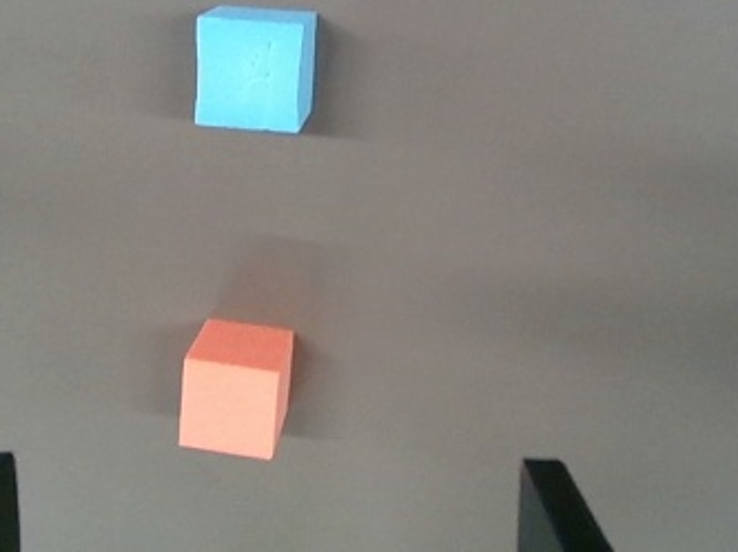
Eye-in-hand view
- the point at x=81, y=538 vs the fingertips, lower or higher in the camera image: lower
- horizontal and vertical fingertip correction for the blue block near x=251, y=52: 3.0 cm left, then 8.5 cm up
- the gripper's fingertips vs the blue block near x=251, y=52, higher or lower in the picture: lower
